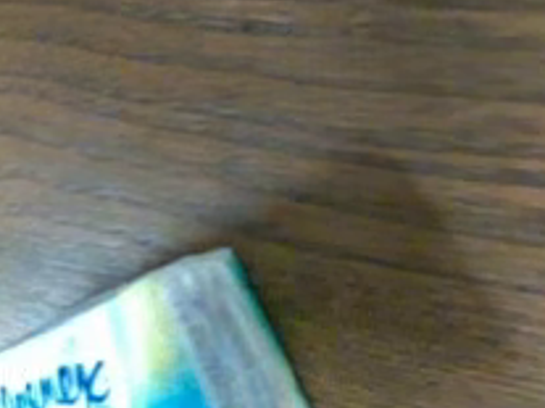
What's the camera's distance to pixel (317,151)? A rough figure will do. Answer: Roughly 0.13 m.
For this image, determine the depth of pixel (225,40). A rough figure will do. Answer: Close to 0.13 m.
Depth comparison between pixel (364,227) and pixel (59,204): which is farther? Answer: pixel (59,204)
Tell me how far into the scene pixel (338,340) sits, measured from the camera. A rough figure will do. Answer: About 0.13 m from the camera.
